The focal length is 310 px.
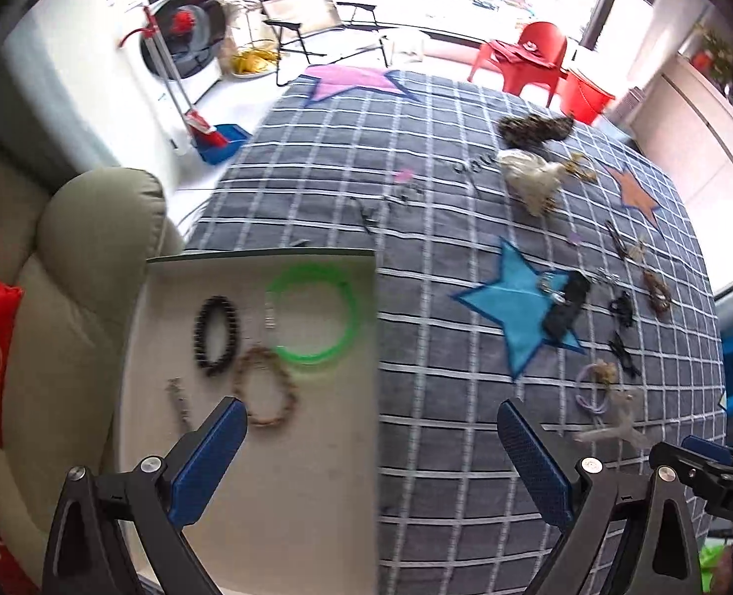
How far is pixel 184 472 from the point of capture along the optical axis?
0.06 metres

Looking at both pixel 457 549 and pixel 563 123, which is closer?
pixel 457 549

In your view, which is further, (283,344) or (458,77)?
(458,77)

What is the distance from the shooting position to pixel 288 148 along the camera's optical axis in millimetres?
320

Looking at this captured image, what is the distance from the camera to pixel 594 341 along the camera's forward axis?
9.27 inches

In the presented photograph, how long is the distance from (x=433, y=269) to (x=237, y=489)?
9.58 inches

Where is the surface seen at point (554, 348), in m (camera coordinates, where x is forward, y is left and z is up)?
(0.233, -0.167, -0.044)

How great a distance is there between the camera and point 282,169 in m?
0.31

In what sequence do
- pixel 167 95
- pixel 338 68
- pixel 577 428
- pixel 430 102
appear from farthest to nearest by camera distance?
pixel 167 95 → pixel 338 68 → pixel 430 102 → pixel 577 428

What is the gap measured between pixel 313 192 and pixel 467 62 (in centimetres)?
197.8

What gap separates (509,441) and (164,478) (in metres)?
0.11

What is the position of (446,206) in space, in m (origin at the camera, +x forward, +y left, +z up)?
(0.286, -0.079, 0.090)

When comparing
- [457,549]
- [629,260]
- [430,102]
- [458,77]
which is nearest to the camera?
[457,549]

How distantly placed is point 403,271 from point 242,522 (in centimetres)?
24.7

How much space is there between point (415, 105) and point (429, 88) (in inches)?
2.78

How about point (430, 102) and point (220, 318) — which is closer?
point (220, 318)

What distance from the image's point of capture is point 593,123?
131.7 cm

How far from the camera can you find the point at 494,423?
0.688 ft

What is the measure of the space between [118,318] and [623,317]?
2.229 feet

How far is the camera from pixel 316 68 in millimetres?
409

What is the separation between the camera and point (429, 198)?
290 millimetres

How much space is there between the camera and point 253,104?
1.25 metres

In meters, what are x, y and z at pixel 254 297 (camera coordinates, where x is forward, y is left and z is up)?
(0.242, 0.093, 0.000)
